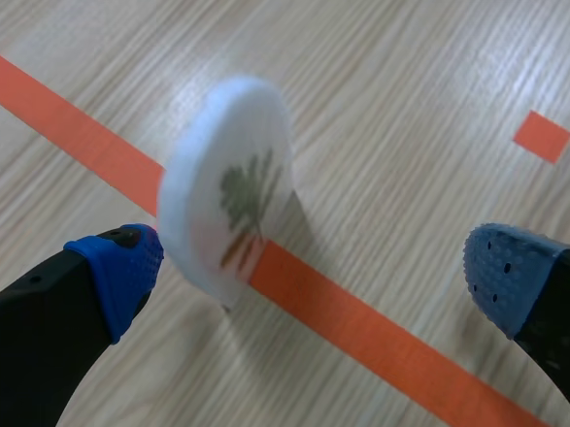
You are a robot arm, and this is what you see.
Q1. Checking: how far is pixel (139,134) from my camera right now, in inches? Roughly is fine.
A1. Depth: 7 inches.

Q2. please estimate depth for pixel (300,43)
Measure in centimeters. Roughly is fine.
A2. Roughly 20 centimeters from the viewpoint.

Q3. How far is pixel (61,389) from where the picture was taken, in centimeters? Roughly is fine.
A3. Depth: 8 centimeters.

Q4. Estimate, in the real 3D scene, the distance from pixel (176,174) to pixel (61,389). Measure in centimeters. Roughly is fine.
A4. I get 5 centimeters.

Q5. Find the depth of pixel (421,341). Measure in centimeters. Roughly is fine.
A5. 15 centimeters.

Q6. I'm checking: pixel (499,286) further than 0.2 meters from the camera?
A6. no

